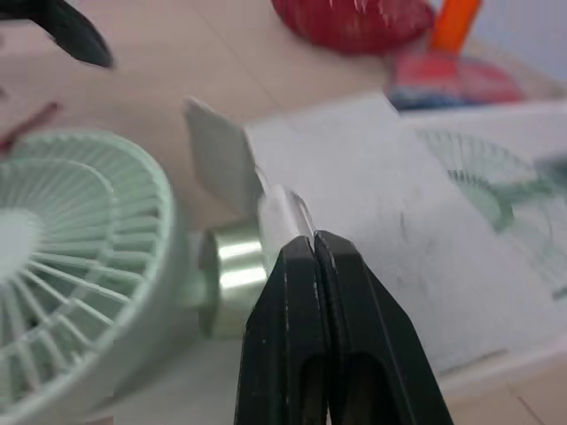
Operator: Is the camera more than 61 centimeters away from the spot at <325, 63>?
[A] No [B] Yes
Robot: [A]
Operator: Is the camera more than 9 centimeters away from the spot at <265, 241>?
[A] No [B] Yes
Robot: [B]
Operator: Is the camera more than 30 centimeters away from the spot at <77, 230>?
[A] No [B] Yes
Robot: [A]
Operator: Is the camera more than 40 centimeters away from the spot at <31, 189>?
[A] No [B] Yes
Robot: [A]
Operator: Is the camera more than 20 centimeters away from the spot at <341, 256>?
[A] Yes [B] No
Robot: [B]
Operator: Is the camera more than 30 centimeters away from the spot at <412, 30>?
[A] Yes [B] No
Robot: [A]
